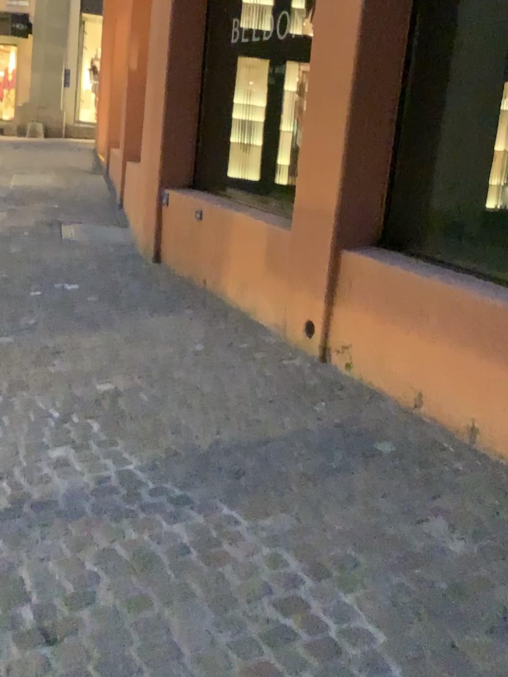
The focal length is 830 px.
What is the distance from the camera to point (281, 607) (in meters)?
2.36

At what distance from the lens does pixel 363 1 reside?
4265 millimetres

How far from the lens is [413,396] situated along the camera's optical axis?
3.98m

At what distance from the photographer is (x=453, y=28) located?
13.3 ft

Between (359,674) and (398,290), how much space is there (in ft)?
7.45

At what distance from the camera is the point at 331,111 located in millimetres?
4403

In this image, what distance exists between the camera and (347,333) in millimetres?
4502

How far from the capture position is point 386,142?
450 centimetres

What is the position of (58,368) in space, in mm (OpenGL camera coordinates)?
(-998, -152, -4310)

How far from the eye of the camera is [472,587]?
2.49m

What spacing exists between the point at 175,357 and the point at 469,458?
181cm

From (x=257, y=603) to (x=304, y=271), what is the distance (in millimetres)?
2679

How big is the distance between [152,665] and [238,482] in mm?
1084

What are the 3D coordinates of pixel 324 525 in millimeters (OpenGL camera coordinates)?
(234, -618, -2830)

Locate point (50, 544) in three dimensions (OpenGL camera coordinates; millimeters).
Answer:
(-625, -630, -2642)

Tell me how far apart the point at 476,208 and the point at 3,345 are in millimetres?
2633

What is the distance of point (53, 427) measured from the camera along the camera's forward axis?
358 cm
